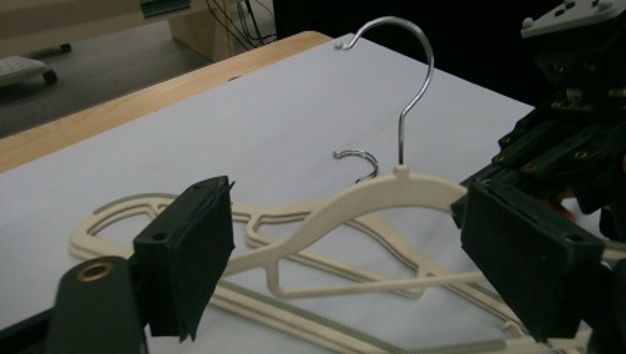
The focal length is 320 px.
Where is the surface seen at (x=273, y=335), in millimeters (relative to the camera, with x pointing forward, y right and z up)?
(223, -27, -112)

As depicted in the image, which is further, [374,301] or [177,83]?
[177,83]

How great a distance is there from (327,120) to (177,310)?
36.0cm

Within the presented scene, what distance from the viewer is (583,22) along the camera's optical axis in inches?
7.05

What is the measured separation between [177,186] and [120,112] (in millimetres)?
193

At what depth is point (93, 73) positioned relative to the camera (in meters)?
1.58

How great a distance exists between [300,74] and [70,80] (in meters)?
1.57

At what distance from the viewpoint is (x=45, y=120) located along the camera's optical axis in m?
1.30

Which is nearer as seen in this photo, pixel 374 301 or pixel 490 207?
pixel 490 207

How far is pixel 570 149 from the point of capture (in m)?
0.18

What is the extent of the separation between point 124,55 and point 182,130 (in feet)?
5.66

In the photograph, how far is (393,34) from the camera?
3.376 ft

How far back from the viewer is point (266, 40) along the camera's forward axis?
1.78 meters

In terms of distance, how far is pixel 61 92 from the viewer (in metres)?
1.45

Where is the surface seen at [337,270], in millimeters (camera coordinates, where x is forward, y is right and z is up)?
(260, 21, -77)

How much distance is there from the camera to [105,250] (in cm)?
25.5

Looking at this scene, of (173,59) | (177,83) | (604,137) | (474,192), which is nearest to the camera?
(474,192)

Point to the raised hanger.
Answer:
(369, 202)
